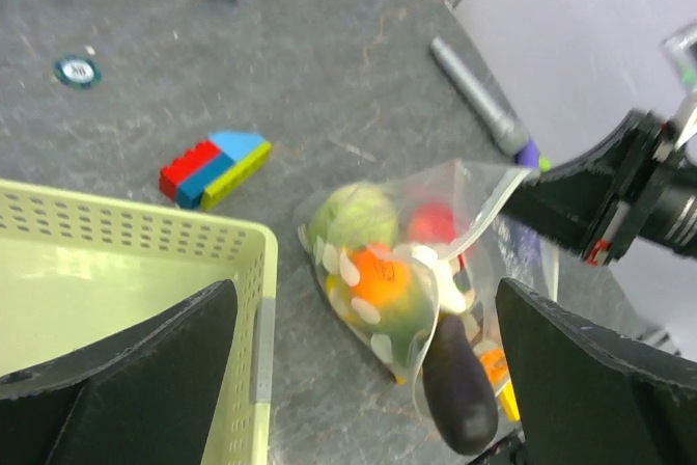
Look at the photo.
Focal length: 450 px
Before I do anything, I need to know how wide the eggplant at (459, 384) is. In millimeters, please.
42 millimeters
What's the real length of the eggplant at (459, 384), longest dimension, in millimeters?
83 millimeters
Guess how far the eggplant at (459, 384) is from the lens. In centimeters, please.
28.1 centimeters
